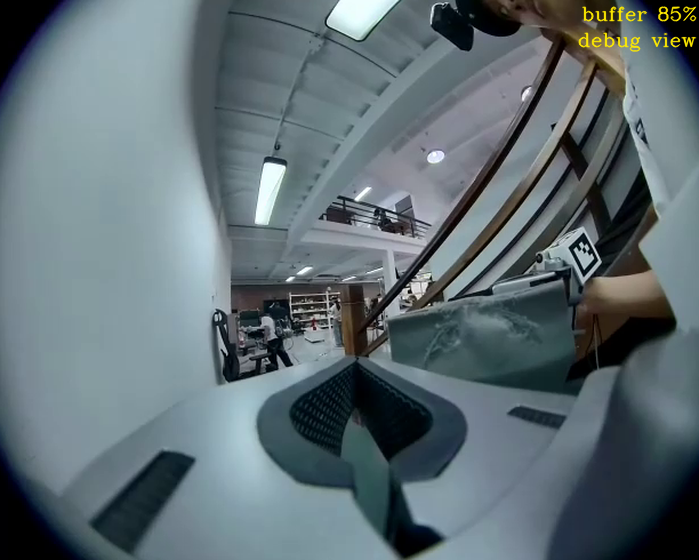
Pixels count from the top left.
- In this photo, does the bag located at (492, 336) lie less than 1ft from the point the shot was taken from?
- Yep.
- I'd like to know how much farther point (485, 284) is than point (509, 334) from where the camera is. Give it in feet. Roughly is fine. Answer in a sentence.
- The gap is 5ft.
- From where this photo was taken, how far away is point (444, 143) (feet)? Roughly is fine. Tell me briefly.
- Looks like 14ft.
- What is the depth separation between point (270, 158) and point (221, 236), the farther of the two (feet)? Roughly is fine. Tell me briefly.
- Approximately 3ft.
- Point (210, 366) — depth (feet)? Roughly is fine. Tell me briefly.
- Estimated at 4ft.
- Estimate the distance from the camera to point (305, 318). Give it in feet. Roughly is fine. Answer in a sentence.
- I'd say 21ft.
